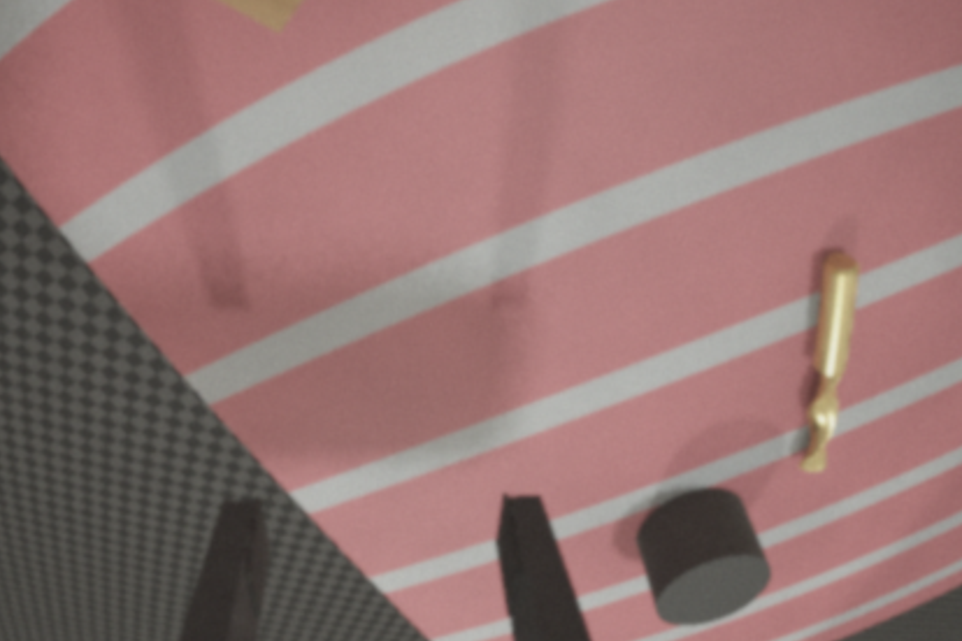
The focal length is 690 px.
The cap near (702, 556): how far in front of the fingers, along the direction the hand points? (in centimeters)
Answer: 1.1 centimeters in the pointing direction.
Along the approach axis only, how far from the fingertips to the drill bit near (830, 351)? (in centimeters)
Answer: It's 2.3 centimeters.
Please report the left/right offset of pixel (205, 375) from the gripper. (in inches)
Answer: Should be 1.7 inches left.
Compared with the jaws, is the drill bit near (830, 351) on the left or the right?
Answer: Hmm, right.
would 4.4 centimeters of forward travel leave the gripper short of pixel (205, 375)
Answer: No.
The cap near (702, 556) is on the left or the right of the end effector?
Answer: Right for the cap near (702, 556).
